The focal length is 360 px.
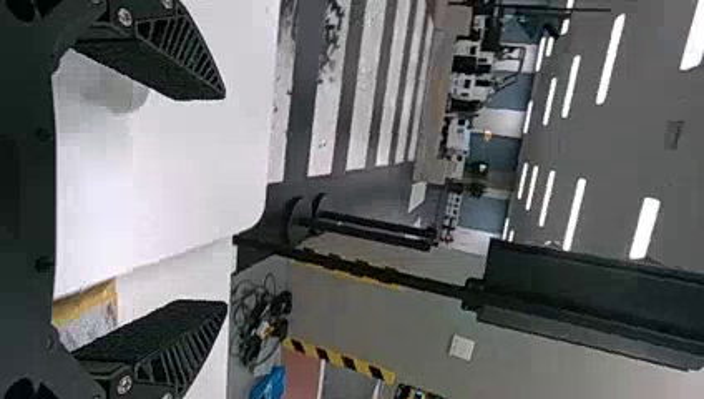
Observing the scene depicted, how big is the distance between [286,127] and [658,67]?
409.4 cm

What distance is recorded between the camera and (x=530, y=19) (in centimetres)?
565.2

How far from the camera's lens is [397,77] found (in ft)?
13.90

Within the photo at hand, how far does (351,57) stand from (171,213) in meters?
2.62

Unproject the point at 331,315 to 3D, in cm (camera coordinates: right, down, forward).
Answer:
(-17.1, 75.6, 232.7)

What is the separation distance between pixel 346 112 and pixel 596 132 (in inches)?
173.01

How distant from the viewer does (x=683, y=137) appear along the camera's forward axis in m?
3.08

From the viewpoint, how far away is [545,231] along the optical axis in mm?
7350

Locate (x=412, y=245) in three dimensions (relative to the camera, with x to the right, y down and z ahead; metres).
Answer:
(0.325, 0.280, 2.140)

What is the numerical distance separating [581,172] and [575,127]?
1.40 metres

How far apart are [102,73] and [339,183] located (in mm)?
2741

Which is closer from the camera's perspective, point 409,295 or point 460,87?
point 409,295

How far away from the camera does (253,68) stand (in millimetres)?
507

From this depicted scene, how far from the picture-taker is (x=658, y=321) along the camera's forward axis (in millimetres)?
1178

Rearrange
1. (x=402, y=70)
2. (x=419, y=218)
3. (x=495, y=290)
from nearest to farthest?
(x=495, y=290)
(x=402, y=70)
(x=419, y=218)

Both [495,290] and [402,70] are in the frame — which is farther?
[402,70]

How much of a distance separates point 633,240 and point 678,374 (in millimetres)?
2167

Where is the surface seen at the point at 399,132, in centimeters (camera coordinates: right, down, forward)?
(55.6, -87.9, 482.9)

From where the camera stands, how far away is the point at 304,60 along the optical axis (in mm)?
2138

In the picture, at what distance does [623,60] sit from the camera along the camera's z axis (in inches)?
189.31

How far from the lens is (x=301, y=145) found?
2.30m

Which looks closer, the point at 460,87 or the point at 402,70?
the point at 402,70

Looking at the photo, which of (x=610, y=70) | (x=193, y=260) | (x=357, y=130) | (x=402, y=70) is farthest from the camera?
(x=610, y=70)
